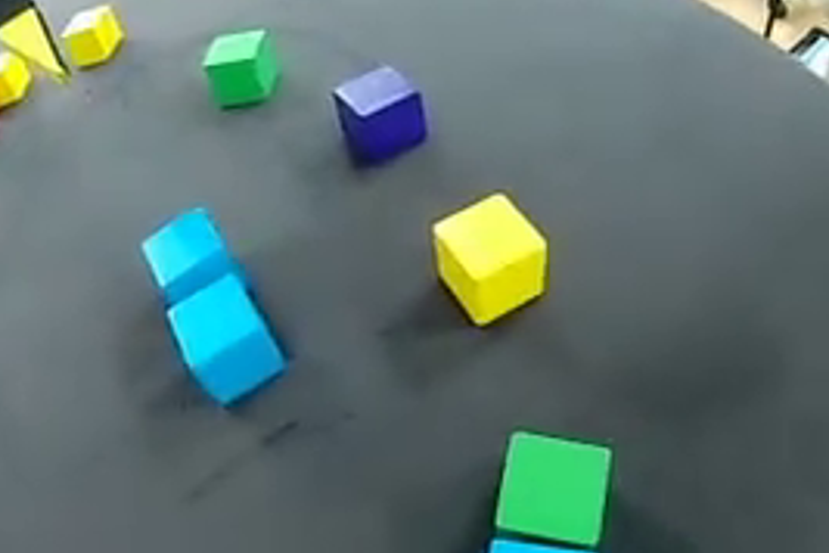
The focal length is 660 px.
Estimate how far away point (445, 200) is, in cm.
27.9
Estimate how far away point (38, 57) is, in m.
0.20
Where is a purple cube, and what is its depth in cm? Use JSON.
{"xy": [383, 116], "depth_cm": 27.2}
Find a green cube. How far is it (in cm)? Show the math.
Position in the image: (551, 489)
Endpoints: (501, 480), (605, 498)
Size in the image = √((605 − 501)² + (498 − 480)²) = 106 px
True size ≈ 3.1 cm
Depth = focal length × true size / size in the image = 660 × 3.1 / 106 = 19.3 cm
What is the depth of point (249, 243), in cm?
27.3
